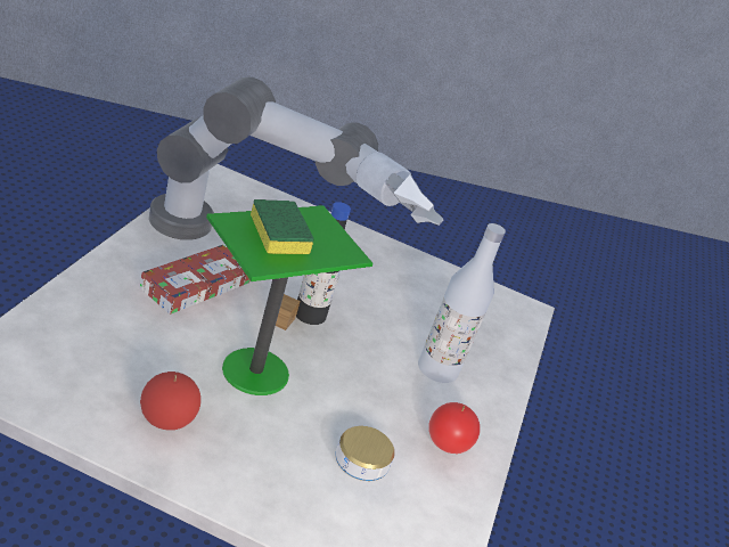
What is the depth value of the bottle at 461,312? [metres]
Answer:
around 1.40 m
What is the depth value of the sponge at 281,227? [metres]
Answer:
around 1.20 m
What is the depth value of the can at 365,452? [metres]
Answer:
around 1.25 m
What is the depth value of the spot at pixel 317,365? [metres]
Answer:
around 1.44 m
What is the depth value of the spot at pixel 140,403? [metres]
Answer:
around 1.21 m
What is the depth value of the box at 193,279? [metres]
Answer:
around 1.48 m
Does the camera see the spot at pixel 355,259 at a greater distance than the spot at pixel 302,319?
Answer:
no
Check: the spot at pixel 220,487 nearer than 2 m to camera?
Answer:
yes
